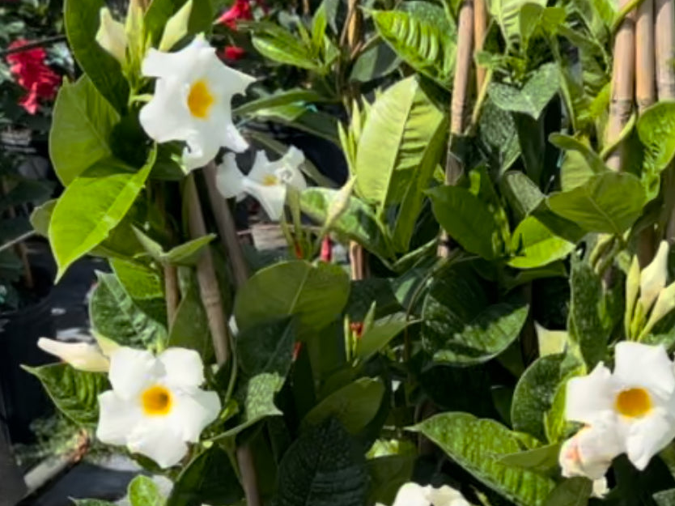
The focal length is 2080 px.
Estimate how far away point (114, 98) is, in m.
1.709
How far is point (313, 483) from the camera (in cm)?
189.6
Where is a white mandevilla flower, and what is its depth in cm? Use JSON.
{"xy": [193, 101], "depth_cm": 165.5}
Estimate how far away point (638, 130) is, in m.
1.737
